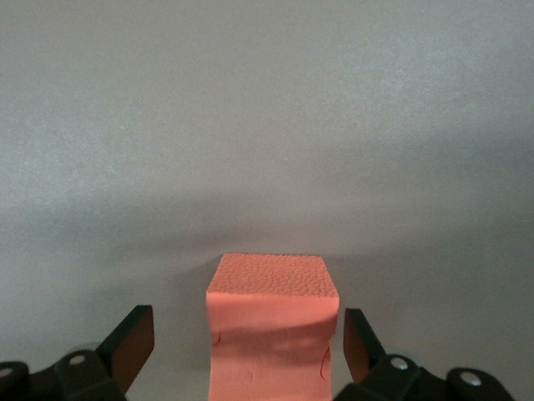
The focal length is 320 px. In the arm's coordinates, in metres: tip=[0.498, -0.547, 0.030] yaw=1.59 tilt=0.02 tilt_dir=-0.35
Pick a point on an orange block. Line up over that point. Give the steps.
Orange block: pixel (271, 335)
Going straight down, the gripper lands at: (249, 326)
Offset right in the picture ≈ 0.012 m
Offset up in the picture ≈ 0.008 m (measured parallel to the ground, though from here the point appears below the landing spot)
Picture right, in the arm's axes = (cos(yaw), sin(yaw)) = (cos(1.59), sin(1.59)) = (-0.019, 1.000)
Picture up, in the arm's axes = (-sin(yaw), cos(yaw)) = (-1.000, -0.019)
Move = offset right * picture right + offset up * picture up = 0.012 * (-0.019, 1.000) + 0.008 * (-1.000, -0.019) = (-0.008, 0.012) m
Goal = tip + move = (0.498, -0.547) + (-0.008, 0.012) = (0.490, -0.535) m
Length of the move = sqrt((-0.008)^2 + 0.012^2) = 0.014 m
Lined up already (within 0.02 m)? 0.014 < 0.02, so yes
